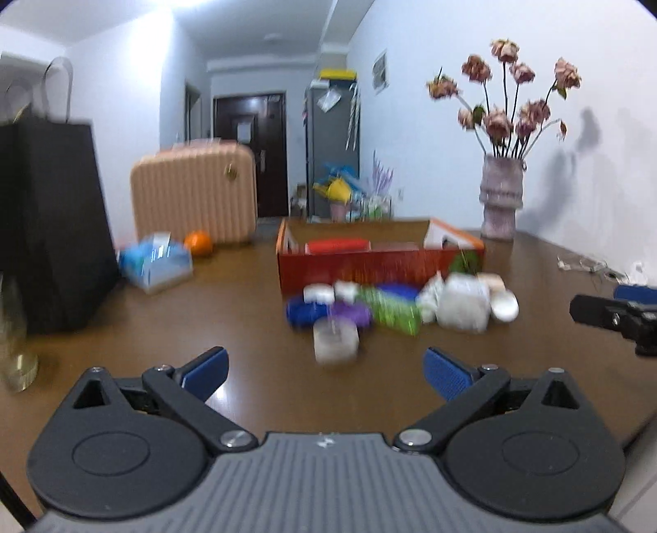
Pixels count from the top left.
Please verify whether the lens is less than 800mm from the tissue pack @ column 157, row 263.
yes

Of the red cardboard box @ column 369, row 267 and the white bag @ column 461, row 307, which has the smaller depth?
the white bag

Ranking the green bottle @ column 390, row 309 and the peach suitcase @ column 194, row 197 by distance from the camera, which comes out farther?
the peach suitcase

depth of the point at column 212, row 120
about 4225mm

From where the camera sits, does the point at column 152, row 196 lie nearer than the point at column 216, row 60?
yes

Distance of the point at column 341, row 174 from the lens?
about 2755mm

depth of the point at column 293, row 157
about 4656mm

